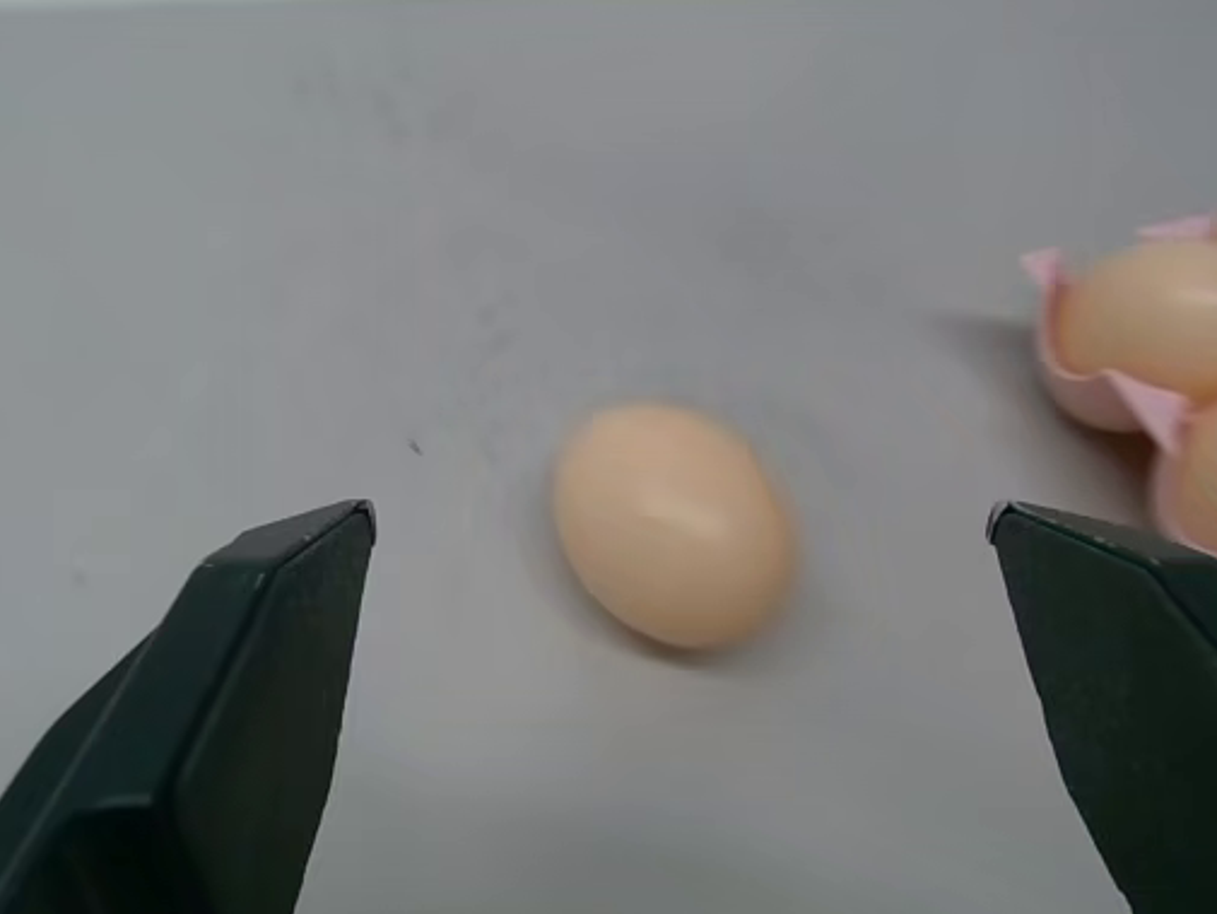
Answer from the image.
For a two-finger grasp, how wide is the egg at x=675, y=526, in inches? 1.5 in
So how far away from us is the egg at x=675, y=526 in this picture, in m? 0.155 m
